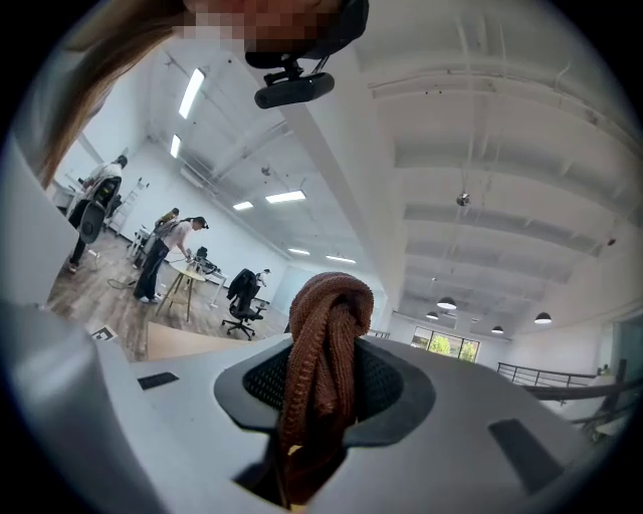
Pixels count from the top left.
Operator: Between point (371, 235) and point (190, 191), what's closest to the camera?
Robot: point (371, 235)
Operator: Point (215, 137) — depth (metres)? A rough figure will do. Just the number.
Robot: 2.8
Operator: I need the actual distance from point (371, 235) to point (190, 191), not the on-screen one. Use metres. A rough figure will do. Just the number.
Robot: 6.8
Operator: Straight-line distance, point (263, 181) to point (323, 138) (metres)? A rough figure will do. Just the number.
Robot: 4.0
